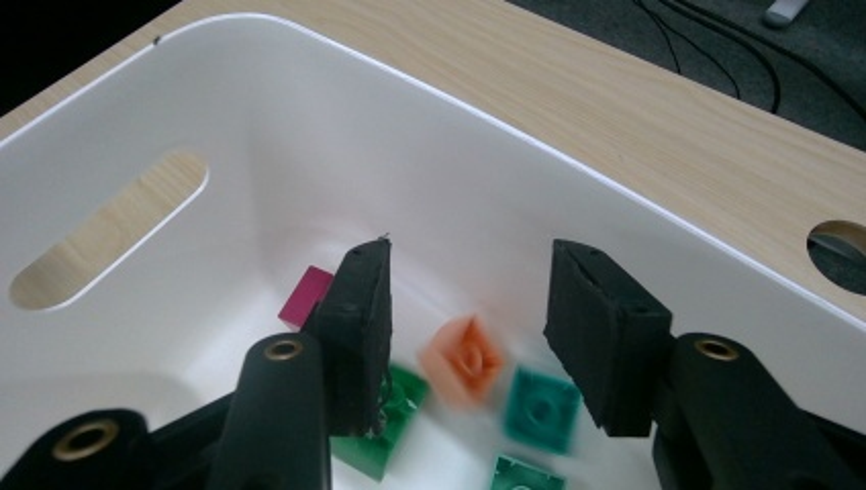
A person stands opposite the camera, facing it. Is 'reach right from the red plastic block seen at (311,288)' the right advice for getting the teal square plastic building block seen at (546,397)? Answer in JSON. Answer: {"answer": "no"}
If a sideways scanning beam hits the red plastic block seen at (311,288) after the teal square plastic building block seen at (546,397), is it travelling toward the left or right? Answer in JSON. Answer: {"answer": "left"}
